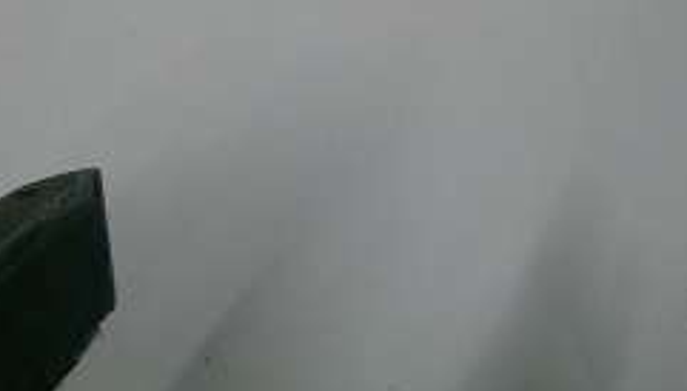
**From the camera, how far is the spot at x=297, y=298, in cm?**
13.0 cm.

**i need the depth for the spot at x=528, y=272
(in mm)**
135 mm.

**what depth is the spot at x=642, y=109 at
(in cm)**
15.8 cm.

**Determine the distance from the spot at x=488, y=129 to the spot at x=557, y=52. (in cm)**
3.5 cm.

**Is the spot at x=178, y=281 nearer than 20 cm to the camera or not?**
Yes.

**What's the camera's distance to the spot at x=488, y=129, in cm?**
15.3 cm.

